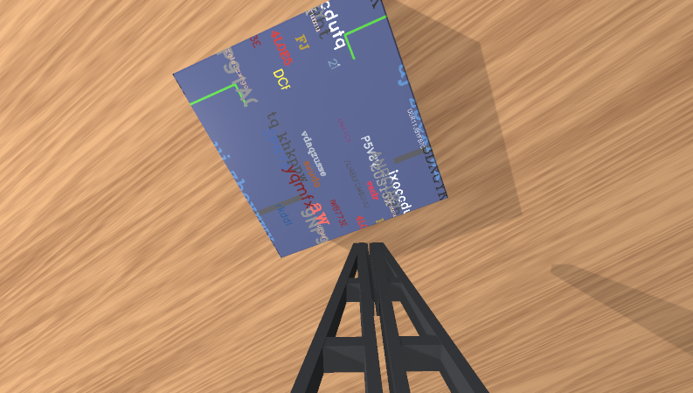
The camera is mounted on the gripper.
the box at <318, 122> depth value: 0.189 metres
pixel <2, 126> depth value: 0.238 metres
pixel <23, 11> depth value: 0.209 metres
pixel <298, 208> depth value: 0.211 metres
pixel <135, 243> depth value: 0.276 metres
pixel <246, 325> depth value: 0.311 metres
nearer of pixel <509, 38> and pixel <137, 280>: Pixel <509, 38>
the box at <318, 122> ↔ pixel <246, 325> distance: 0.199 metres
